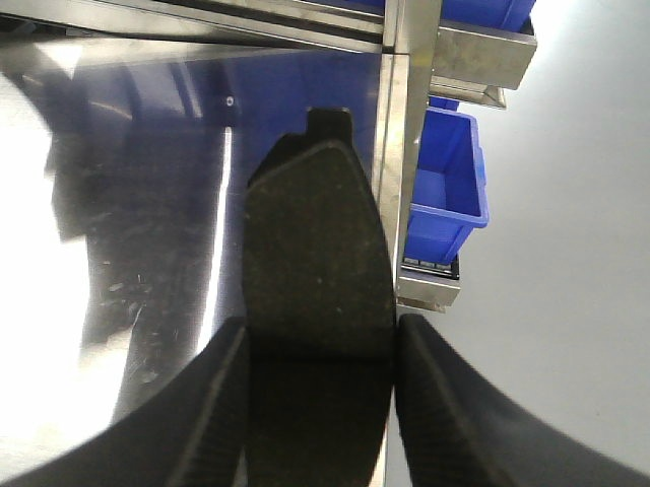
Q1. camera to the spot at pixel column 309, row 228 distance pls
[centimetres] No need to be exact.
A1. 11 cm

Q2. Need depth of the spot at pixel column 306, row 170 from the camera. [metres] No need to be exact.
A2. 0.11 m

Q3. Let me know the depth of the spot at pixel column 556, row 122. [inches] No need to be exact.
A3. 68 in

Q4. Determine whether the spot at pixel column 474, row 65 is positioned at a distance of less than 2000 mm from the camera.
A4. yes

